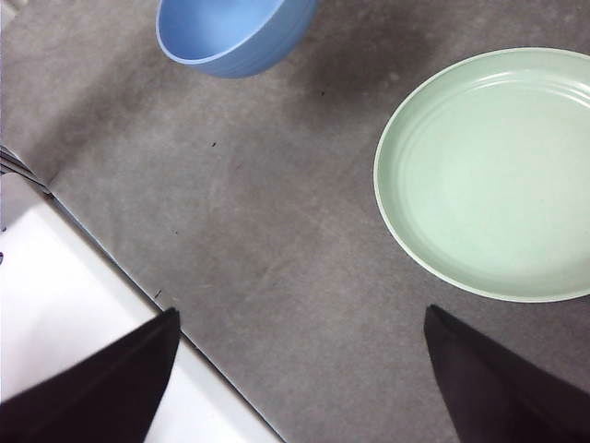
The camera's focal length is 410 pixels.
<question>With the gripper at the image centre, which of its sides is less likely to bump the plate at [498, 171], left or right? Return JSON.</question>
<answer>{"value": "left"}</answer>
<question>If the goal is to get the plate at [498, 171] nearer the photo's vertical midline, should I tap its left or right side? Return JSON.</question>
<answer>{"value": "right"}</answer>
